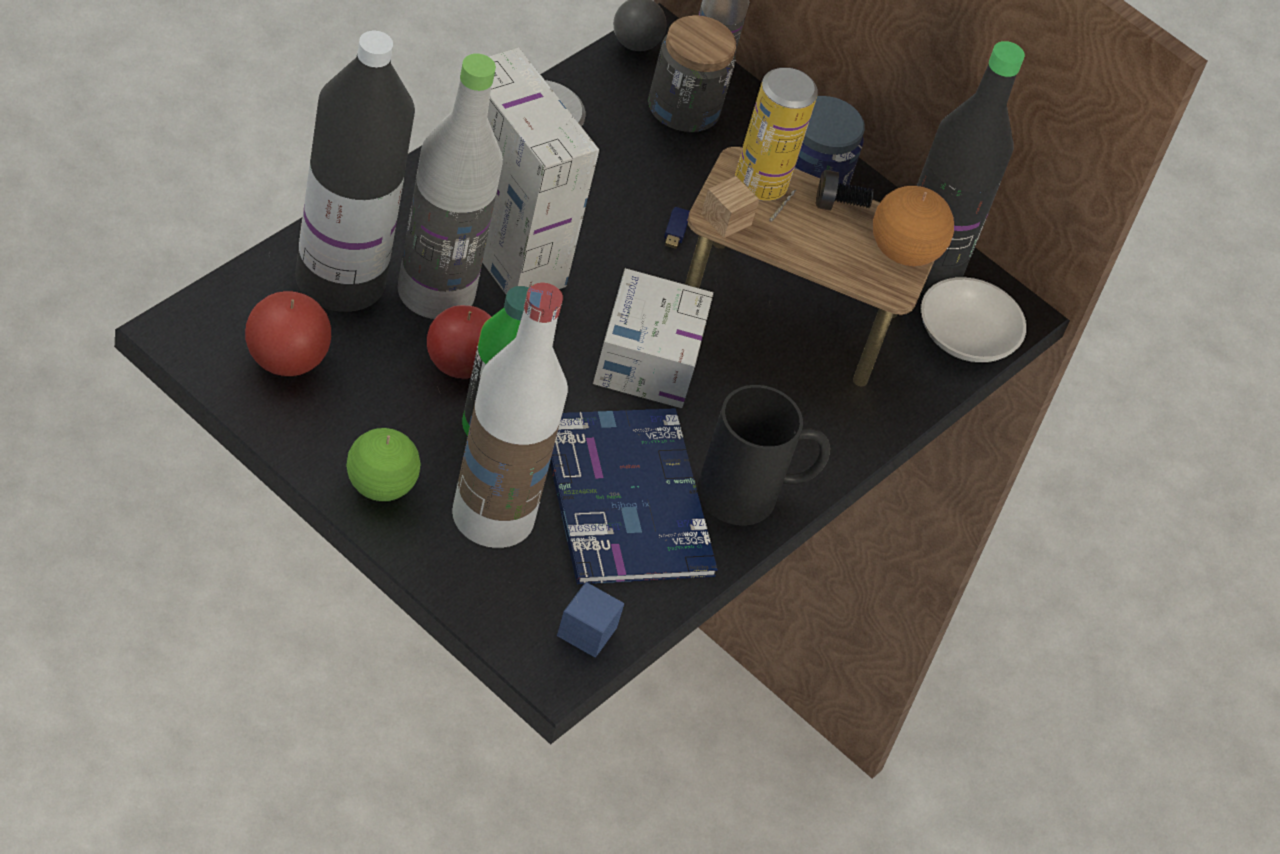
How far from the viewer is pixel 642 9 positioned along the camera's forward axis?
9.730 feet

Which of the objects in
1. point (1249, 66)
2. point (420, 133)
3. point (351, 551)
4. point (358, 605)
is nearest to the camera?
point (351, 551)

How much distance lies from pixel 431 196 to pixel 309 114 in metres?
1.536

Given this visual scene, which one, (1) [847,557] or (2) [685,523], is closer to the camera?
(2) [685,523]

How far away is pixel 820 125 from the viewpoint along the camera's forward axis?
9.335 feet

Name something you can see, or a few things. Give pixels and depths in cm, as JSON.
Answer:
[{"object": "bowl", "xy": [973, 319], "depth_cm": 283.9}, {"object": "box", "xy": [653, 338], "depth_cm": 266.2}]

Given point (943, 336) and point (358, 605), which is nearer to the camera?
point (943, 336)

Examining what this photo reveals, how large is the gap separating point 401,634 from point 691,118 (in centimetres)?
91.7

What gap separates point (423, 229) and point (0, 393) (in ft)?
3.985

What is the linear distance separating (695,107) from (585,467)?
1.575 ft

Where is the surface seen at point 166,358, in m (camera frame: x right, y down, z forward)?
(-0.441, -0.064, 2.621)

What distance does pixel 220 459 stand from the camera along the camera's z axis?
12.000 ft

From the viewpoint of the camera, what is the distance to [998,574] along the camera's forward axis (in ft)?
12.382

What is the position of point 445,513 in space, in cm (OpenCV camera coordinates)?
(-17.7, 7.9, 256.6)

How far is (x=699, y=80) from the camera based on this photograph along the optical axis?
113.27 inches

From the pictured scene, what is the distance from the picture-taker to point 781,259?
267.5cm

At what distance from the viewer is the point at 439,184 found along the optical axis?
257.8 centimetres

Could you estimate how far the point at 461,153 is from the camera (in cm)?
255.8
